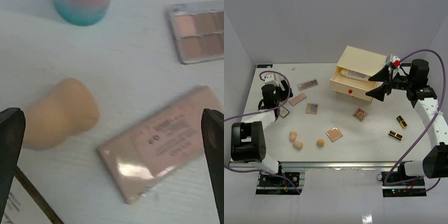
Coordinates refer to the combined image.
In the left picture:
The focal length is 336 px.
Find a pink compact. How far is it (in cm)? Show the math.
Location: (163, 141)
Endpoints: (150, 116), (181, 166)
Apparent size = √((181 − 150)² + (166 − 116)²) = 59 px
True size ≈ 4.4 cm
Depth = focal length × true size ÷ apparent size = 336 × 4.4 ÷ 59 = 25.1 cm
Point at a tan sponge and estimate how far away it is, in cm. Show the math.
Location: (60, 115)
Endpoints: (45, 96), (66, 138)
Apparent size = √((66 − 45)² + (138 − 96)²) = 47 px
True size ≈ 3.2 cm
Depth = focal length × true size ÷ apparent size = 336 × 3.2 ÷ 47 = 22.9 cm
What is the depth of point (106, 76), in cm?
26.5
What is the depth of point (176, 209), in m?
0.248
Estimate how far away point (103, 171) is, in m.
0.242
